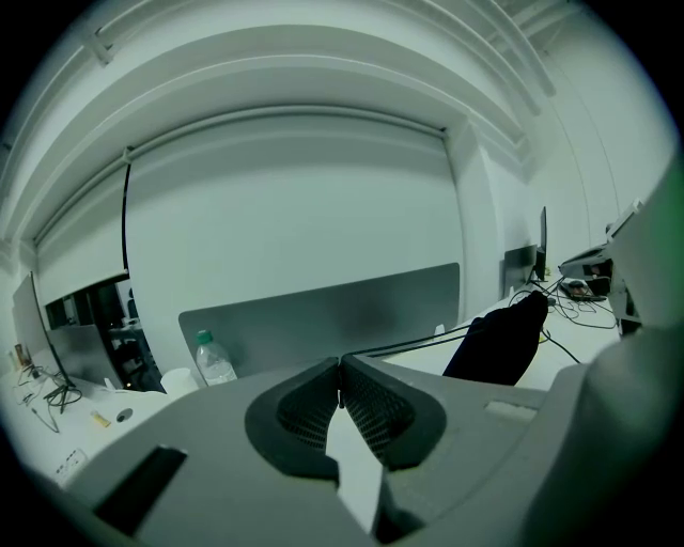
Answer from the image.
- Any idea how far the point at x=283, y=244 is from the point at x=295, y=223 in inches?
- ~3.4 inches
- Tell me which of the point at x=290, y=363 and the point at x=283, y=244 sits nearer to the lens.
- the point at x=290, y=363
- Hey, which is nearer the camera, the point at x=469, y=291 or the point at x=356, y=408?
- the point at x=356, y=408
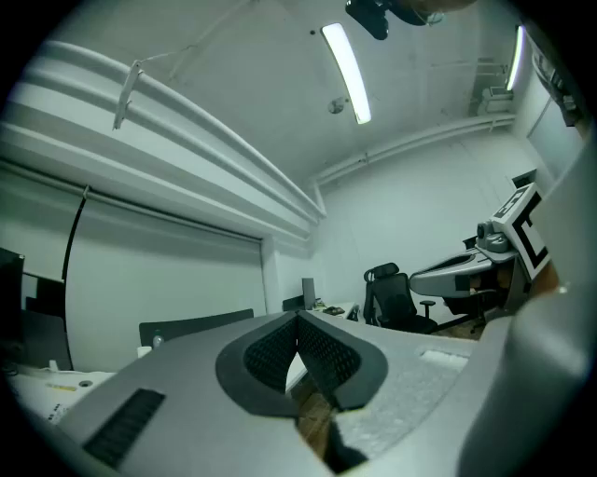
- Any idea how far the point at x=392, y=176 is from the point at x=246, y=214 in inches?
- ~96.7 inches
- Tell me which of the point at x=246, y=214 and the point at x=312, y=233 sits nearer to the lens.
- the point at x=246, y=214
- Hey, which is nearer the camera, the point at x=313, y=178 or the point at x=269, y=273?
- the point at x=269, y=273
